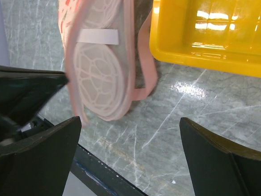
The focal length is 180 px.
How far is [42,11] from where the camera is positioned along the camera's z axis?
0.438 m

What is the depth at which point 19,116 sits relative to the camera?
201 mm

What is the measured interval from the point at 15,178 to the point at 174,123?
24.2 cm

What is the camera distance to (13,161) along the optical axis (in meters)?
0.071

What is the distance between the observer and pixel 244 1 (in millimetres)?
187

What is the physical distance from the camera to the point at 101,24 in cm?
28.0

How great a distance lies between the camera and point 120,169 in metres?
0.399

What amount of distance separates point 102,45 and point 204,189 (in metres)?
0.255

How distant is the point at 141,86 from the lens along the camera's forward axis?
306 millimetres

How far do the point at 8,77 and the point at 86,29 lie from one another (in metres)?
0.160

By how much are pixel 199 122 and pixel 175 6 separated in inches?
6.28

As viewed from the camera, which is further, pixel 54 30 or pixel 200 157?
pixel 54 30

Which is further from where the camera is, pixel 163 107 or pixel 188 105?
pixel 163 107

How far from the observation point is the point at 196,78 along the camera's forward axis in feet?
0.798

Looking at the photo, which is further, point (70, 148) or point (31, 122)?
point (31, 122)

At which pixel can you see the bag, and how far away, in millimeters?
[101, 68], 310 millimeters

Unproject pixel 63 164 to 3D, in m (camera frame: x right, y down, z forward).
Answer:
(-0.044, 0.044, 0.117)

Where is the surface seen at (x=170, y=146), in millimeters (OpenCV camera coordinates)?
(67, 82, 298)
